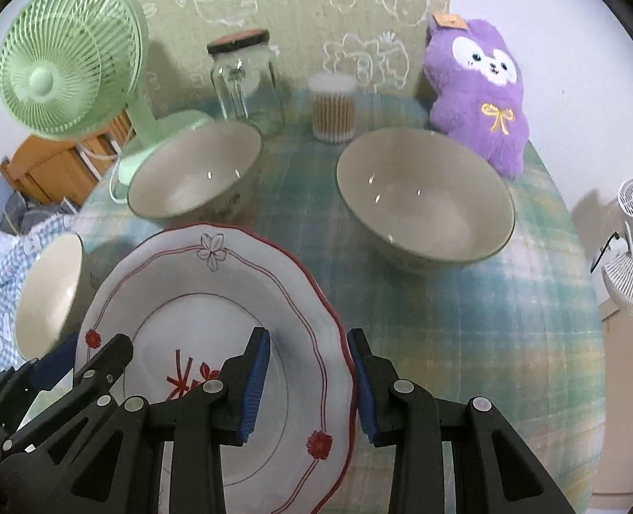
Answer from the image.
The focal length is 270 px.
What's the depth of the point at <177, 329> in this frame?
From the viewpoint of this photo, the point at <177, 329> is 13.8 cm away.
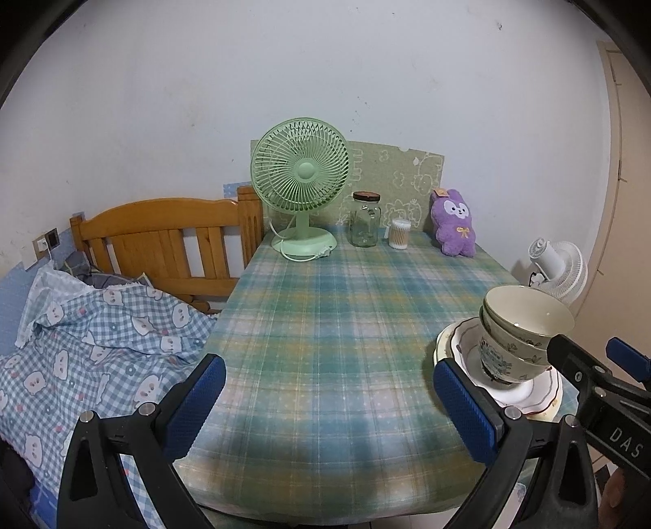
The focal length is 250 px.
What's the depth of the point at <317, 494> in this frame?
From the viewpoint of this photo, the point at <317, 494> is 16.9 cm away.
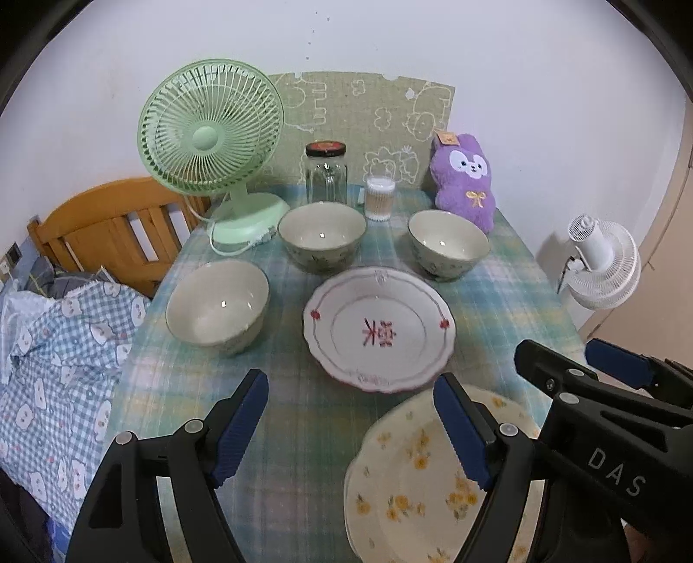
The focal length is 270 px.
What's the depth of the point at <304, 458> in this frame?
From the viewpoint of this photo, the point at <304, 458> is 22.4 cm away.
